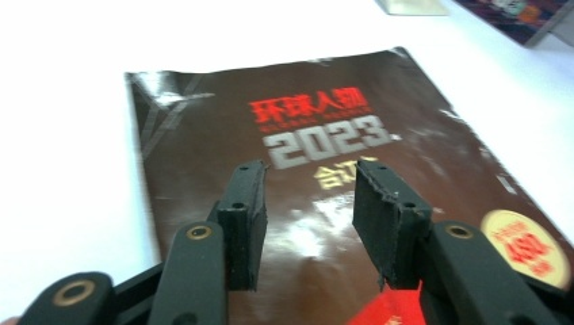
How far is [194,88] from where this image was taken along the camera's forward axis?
177 mm

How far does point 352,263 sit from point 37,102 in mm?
184

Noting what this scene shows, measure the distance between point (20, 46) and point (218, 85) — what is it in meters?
0.118

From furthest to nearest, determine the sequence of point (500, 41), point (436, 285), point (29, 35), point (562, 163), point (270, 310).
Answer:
point (500, 41)
point (562, 163)
point (29, 35)
point (270, 310)
point (436, 285)

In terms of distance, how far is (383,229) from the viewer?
8.0 cm

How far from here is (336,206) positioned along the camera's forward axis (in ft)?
0.503

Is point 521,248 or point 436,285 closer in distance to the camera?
point 436,285

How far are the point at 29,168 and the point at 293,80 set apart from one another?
151 millimetres

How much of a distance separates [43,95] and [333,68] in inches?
7.02

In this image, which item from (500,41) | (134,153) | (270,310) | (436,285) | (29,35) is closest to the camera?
(436,285)

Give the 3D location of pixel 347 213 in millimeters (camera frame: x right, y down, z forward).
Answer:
(31, 26, 152)

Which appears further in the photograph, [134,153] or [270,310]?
[134,153]

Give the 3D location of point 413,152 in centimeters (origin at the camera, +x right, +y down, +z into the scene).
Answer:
(8.0, -0.7, 18.6)

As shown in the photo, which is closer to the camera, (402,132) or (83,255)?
(83,255)

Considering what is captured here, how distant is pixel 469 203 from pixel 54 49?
0.266 m

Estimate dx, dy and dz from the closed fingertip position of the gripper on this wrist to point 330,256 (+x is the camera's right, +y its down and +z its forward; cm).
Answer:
(1.1, 3.7, 2.5)

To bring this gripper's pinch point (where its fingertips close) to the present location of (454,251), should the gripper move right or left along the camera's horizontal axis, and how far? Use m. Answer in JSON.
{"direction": "right", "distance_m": 0.025}

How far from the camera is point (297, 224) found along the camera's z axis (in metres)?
0.144

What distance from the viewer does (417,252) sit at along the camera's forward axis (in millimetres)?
72

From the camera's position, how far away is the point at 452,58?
0.261 meters

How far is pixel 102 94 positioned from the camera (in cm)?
16.8

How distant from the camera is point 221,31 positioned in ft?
0.717

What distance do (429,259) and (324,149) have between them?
11.0 centimetres

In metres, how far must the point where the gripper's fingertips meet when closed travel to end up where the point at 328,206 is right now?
0.043

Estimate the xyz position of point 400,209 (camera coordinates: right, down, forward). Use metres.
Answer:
(0.027, 0.011, 0.071)

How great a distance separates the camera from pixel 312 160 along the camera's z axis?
0.547ft

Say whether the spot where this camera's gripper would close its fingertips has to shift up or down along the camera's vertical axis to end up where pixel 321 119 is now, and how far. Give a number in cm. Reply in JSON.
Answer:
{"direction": "up", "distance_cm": 3.4}
